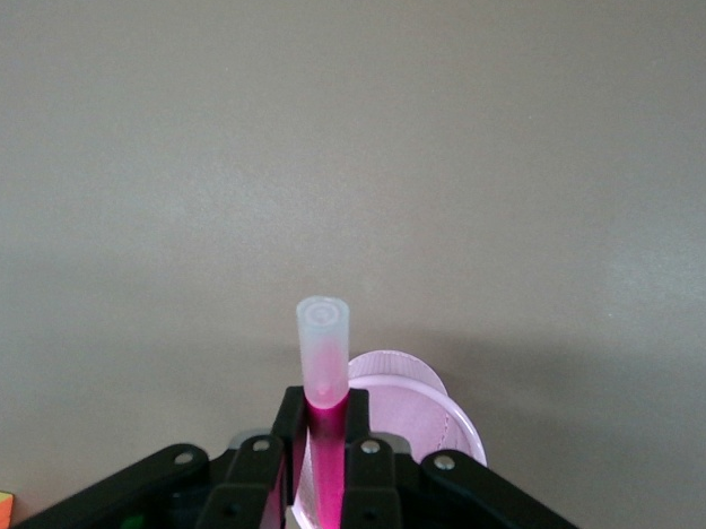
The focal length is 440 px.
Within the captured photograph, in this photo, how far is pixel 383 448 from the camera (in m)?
0.12

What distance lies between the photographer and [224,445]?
0.30 metres

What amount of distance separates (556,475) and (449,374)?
3.66 inches

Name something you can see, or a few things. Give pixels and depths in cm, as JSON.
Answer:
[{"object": "pink marker", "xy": [323, 376], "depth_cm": 13.5}]

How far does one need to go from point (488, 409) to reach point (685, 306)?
0.459 feet

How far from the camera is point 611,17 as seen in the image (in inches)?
11.17

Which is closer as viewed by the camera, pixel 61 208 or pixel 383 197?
pixel 383 197

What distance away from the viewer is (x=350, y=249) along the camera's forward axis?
11.60 inches

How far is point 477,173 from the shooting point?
0.947 feet

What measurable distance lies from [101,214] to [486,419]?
30.1 cm

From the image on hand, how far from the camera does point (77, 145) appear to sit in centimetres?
31.5

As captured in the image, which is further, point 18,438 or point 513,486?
point 18,438

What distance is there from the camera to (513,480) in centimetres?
28.0

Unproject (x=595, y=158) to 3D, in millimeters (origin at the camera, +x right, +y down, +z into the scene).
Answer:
(157, -68, 282)

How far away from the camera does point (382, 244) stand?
29.3 cm

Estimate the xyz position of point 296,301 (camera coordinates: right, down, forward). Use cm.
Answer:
(-3.8, 2.5, 29.7)

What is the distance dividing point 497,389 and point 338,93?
224 millimetres
